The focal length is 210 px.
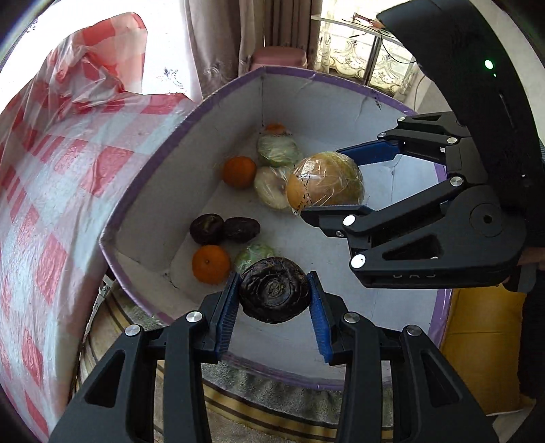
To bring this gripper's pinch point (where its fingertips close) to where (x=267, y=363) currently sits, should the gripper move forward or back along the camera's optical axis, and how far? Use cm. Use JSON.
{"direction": "back", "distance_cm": 3.1}

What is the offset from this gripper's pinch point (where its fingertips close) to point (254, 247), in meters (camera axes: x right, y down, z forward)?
(-0.019, -0.013, 0.075)

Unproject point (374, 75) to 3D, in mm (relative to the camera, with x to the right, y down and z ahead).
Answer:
(804, -1197, 1206)

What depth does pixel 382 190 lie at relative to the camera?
0.280 m

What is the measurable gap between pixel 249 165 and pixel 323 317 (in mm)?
211

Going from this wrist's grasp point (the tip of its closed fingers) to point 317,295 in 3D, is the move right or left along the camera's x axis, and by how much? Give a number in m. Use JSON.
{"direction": "right", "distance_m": 0.021}

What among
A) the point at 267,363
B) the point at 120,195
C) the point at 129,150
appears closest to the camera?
the point at 267,363

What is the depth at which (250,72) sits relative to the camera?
222 mm

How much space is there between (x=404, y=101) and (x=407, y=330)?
1.728 metres

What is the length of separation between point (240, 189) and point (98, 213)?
0.586 ft

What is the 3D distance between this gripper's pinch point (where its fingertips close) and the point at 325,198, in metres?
0.064

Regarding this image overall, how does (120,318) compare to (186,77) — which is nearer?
(120,318)

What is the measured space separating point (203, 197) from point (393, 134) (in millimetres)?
218

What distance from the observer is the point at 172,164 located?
0.176 m

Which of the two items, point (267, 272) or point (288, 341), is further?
point (288, 341)

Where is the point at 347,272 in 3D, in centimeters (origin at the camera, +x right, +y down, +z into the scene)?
(8.5, 5.3, 22.6)

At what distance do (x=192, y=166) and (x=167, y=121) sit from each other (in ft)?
0.192

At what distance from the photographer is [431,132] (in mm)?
110

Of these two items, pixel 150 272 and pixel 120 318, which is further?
pixel 150 272

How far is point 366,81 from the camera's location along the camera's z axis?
1024mm

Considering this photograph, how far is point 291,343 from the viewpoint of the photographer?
188 millimetres

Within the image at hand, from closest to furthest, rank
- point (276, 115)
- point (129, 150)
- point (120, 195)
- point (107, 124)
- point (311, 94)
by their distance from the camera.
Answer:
point (120, 195), point (129, 150), point (107, 124), point (311, 94), point (276, 115)

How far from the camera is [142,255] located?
0.553 feet

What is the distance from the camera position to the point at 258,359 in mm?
101

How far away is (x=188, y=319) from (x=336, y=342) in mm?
57

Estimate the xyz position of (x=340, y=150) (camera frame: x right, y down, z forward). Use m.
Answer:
(0.056, -0.064, 0.164)

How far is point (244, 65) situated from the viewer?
31.58 inches
